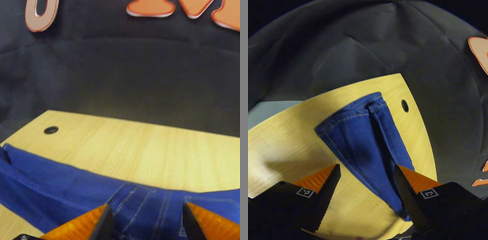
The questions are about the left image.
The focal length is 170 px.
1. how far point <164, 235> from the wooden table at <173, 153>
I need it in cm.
25 centimetres.
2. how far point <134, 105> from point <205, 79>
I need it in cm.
23 centimetres.
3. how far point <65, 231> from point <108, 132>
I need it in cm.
41 centimetres.
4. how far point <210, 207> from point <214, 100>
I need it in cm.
32 centimetres.
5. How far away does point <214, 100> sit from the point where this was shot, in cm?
40 centimetres.
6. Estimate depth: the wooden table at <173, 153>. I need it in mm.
395 millimetres.
